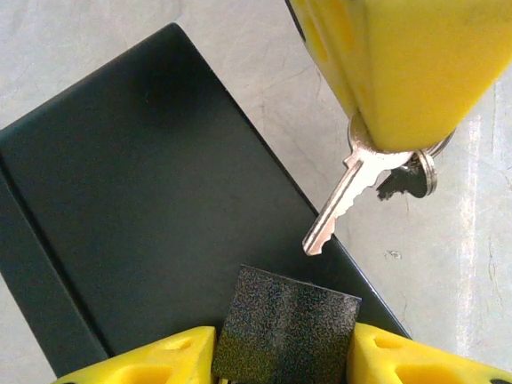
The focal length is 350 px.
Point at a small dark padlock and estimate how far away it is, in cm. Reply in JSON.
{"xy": [286, 337], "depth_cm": 8.2}
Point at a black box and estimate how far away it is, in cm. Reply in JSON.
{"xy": [133, 204], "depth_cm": 10.0}
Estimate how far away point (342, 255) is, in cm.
9.6
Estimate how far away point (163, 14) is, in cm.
31.0
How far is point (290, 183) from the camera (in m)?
0.099
